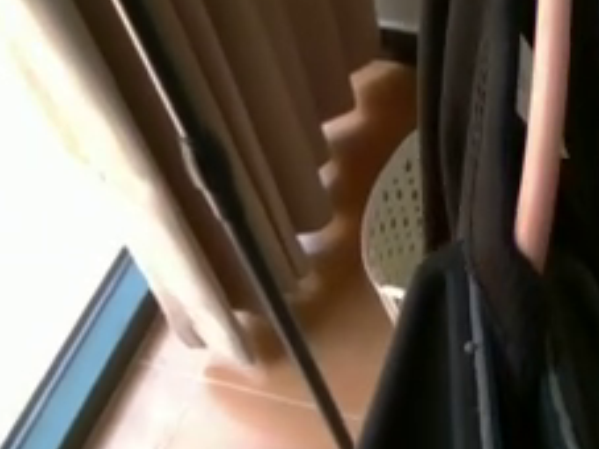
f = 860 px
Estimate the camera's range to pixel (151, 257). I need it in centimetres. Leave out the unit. 137.8
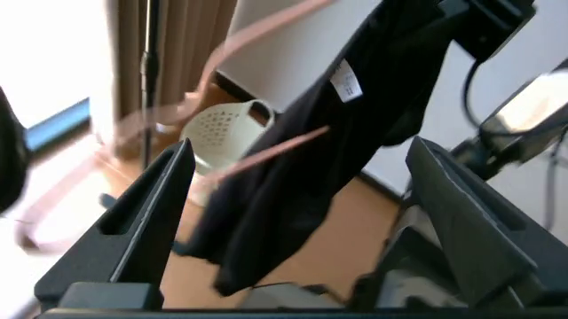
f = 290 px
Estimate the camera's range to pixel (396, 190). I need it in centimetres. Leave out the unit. 179.3
